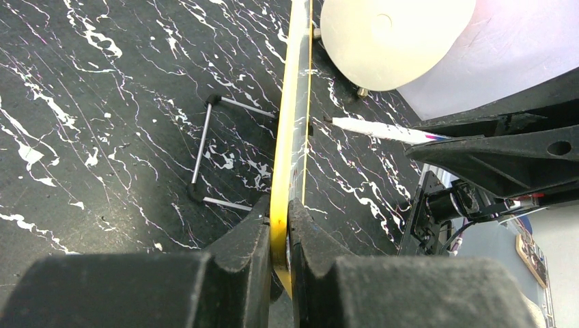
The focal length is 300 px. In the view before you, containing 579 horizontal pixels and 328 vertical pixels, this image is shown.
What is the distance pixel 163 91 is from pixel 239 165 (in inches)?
5.24

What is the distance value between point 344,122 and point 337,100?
0.404 meters

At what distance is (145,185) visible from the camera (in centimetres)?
31.5

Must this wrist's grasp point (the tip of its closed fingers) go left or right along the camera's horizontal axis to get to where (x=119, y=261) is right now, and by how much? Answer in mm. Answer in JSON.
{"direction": "left", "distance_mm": 17}

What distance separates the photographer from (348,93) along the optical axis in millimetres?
614

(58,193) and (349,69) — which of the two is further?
(349,69)

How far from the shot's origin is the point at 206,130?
385 mm

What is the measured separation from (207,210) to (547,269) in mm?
1087

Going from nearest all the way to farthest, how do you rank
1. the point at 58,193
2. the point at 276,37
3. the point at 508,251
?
the point at 58,193, the point at 276,37, the point at 508,251

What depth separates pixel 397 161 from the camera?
625 millimetres

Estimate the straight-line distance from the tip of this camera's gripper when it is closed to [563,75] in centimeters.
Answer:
17.8

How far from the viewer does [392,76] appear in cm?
54.2

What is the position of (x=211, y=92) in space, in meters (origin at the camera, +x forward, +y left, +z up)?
(0.412, 0.102, 0.104)

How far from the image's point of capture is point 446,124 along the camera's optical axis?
19.9 centimetres

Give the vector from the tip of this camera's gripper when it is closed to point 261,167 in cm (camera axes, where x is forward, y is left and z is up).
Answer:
(26.6, 2.9, 1.8)

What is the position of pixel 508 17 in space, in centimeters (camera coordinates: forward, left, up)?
(58.5, -45.1, 30.1)

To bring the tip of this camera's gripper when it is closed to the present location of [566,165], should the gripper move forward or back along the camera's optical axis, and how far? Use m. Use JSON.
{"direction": "forward", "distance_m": 0.021}

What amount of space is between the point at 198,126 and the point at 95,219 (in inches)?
6.28

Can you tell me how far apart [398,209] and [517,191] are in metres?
0.375

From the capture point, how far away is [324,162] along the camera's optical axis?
491 mm

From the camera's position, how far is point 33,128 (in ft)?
0.905

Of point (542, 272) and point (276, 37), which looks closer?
point (276, 37)

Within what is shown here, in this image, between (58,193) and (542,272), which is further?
(542,272)

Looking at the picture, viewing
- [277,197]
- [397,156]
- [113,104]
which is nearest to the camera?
[277,197]

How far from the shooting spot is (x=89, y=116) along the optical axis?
308mm

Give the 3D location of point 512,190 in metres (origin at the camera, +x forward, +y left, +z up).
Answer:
(0.200, -0.156, -0.016)

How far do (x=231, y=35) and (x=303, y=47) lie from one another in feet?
1.172
